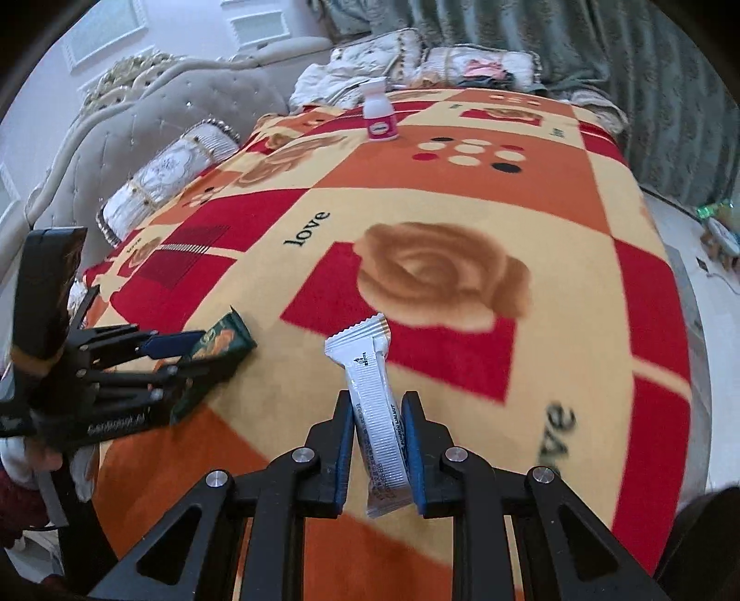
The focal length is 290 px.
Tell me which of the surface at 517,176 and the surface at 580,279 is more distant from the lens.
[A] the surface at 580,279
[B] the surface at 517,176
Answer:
[B]
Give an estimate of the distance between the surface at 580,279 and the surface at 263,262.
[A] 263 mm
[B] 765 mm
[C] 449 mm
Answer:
[A]
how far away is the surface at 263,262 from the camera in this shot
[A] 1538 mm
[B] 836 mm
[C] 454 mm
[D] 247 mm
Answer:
[D]
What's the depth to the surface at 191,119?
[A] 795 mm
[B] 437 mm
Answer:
[A]
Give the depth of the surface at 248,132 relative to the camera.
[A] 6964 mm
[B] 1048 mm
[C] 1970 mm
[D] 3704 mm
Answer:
[B]
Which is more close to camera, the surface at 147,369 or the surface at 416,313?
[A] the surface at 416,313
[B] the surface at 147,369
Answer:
[A]
